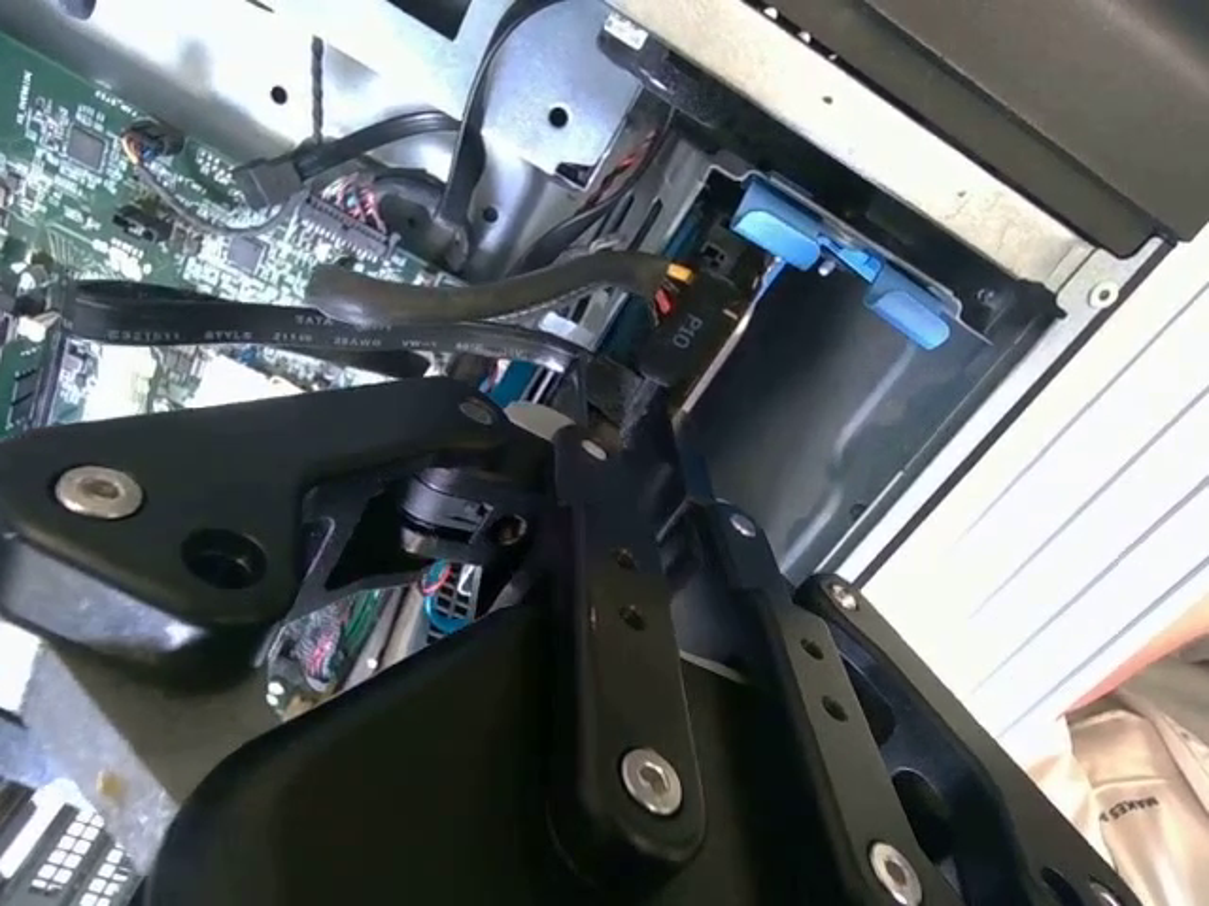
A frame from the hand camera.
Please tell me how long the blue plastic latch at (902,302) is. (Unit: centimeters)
In the real world, the longest dimension of the blue plastic latch at (902,302) is about 1.7 cm.
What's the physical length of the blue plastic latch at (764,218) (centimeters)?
The real-world length of the blue plastic latch at (764,218) comes to approximately 1.7 cm.
